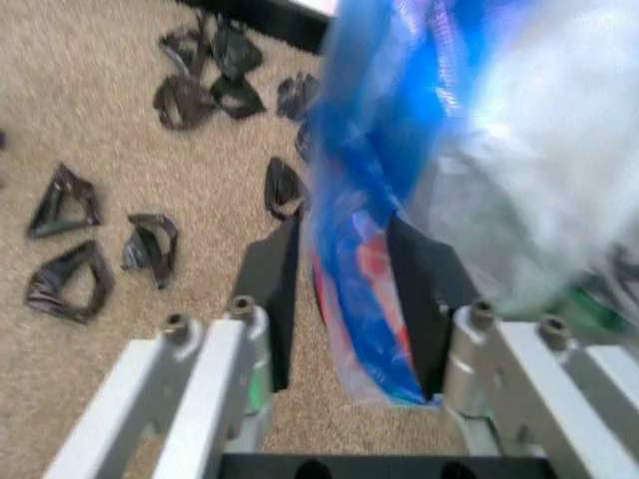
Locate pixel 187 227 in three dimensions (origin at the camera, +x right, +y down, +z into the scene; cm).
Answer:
(-14.0, -1.3, 35.1)

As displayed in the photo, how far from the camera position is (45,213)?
308 millimetres

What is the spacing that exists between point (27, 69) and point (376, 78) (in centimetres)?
42.3

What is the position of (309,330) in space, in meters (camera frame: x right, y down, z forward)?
(-0.009, 0.071, 0.354)

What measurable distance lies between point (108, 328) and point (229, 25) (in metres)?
0.328

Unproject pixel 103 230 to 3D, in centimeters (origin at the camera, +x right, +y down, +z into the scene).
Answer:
(-21.4, -1.0, 32.4)

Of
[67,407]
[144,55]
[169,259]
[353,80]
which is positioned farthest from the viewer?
[144,55]

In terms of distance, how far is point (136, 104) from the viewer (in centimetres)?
38.2

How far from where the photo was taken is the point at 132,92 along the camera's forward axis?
1.265 ft

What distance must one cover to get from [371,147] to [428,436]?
30.0 cm

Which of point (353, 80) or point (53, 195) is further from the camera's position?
point (53, 195)

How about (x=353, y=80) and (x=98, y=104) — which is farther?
(x=98, y=104)

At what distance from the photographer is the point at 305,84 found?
450 mm

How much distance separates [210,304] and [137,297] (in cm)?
6.8

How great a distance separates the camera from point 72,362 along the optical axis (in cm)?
28.0

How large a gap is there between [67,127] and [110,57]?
0.088 metres

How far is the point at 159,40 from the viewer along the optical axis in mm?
412

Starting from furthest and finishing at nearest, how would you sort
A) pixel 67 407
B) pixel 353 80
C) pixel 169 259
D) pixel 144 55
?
1. pixel 144 55
2. pixel 169 259
3. pixel 67 407
4. pixel 353 80

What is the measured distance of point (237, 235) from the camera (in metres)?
0.365

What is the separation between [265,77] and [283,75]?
26 mm

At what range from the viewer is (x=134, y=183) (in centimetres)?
35.1

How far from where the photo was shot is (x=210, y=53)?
43.0 cm
